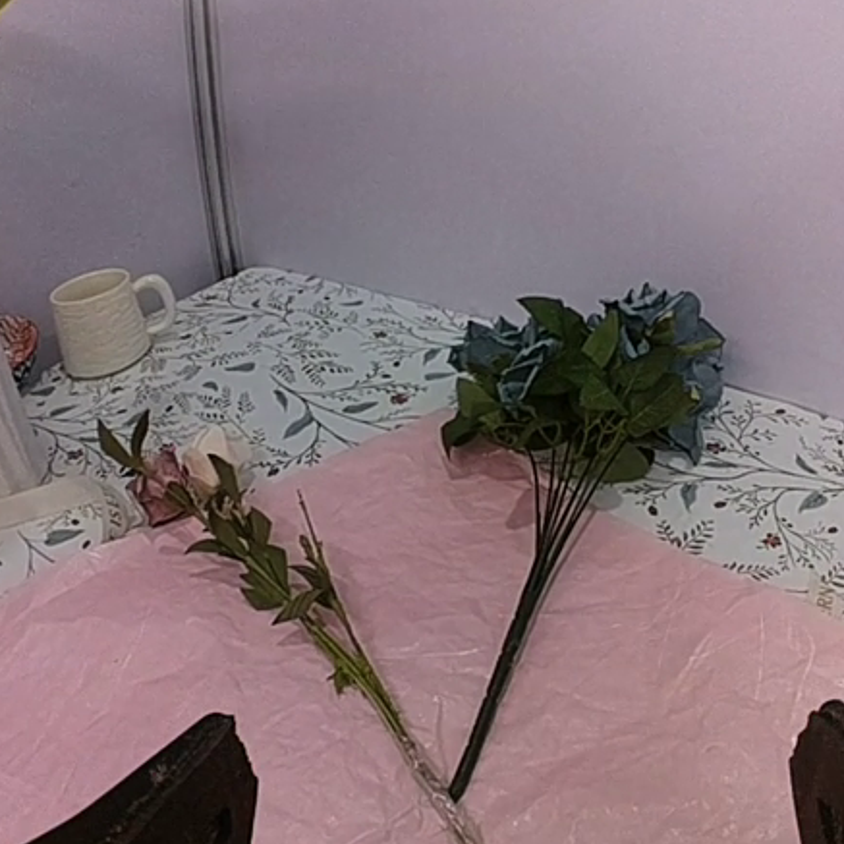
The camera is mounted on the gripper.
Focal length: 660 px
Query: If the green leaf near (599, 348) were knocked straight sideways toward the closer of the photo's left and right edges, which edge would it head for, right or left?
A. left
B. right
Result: B.
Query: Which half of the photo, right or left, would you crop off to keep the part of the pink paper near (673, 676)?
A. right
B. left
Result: B.
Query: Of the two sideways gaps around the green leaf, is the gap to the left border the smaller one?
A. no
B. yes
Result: A.
